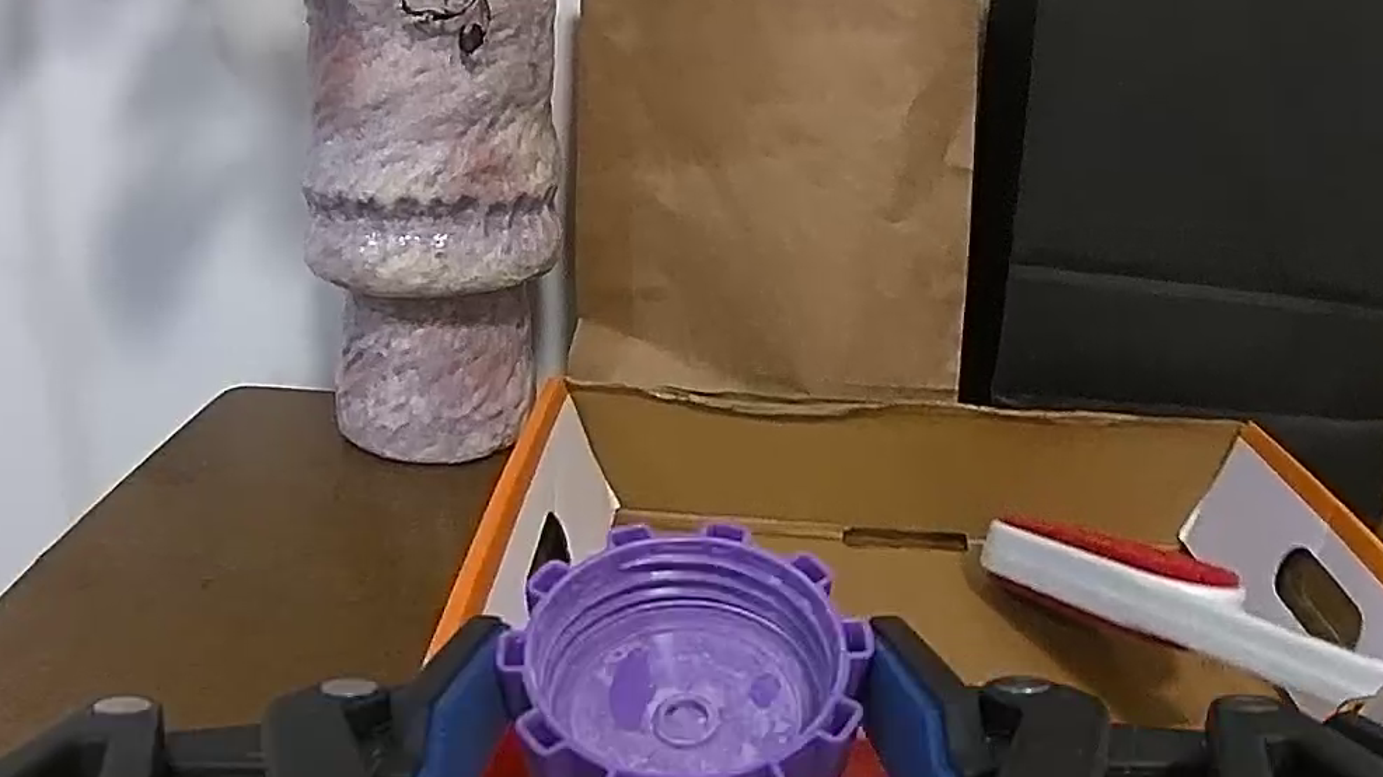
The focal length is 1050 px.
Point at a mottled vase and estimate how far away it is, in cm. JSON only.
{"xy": [433, 172], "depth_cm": 45.2}
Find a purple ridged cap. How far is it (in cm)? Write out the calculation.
Location: (683, 685)
Edges: (504, 691), (862, 685)
Size in pixels = sqrt((862 - 504)^2 + (691 - 685)^2) = 358 px
Actual size: about 4.8 cm
Depth = focal length * actual size / size in pixels = 1050 * 4.8 / 358 = 14.1 cm
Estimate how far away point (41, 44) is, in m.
0.560
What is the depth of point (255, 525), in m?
0.449
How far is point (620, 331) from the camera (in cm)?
55.0
